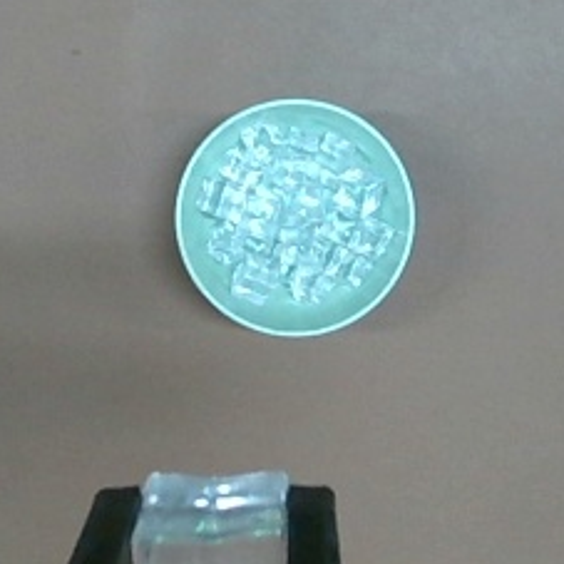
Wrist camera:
### Determine the physical width of the green bowl. Give it in centimetres. Answer in JSON.
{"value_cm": 13.6}

